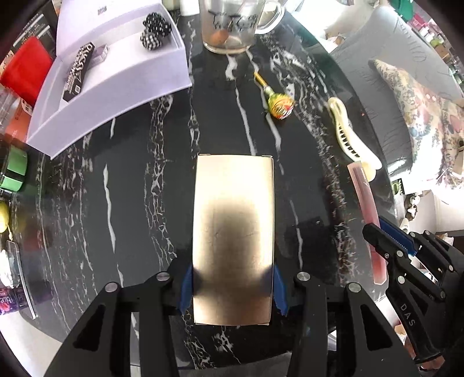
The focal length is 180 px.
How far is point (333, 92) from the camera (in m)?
0.199
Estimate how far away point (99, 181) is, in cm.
15.3
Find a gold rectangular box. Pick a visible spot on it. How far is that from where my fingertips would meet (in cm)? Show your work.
Where the fingertips would meet: at (231, 242), depth: about 13.1 cm
Gold rectangular box: at (232, 253), depth: about 9.1 cm
Forward = object depth - fingertip depth = 9.1 - 13.1 = -4.0 cm
Right of the fingertips: about 0.1 cm
Down from the fingertips: about -0.5 cm
Distance = sqrt(forward^2 + right^2 + down^2) = sqrt((-4.0)^2 + 0.1^2 + (-0.5)^2) = 4.0 cm
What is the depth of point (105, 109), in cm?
14.7
